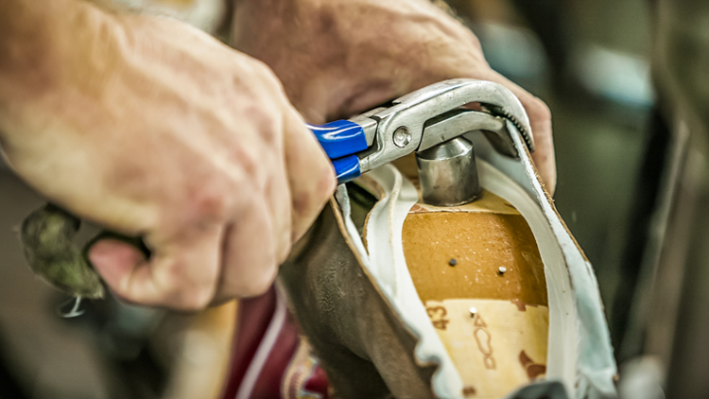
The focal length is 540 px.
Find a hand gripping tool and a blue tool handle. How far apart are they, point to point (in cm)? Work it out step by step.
Hand gripping tool: at (423, 126), depth: about 25.0 cm
Blue tool handle: at (340, 138), depth: about 22.9 cm
Difference in the image plane: about 3.9 cm
Depth difference = 25.0 - 22.9 = 2.1 cm
Straight-line distance = sqrt(difference in the image plane^2 + depth difference^2) = sqrt(3.9^2 + 2.1^2) = 4.4 cm
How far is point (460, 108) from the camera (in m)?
0.263
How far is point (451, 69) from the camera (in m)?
0.304
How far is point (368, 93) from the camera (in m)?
0.330
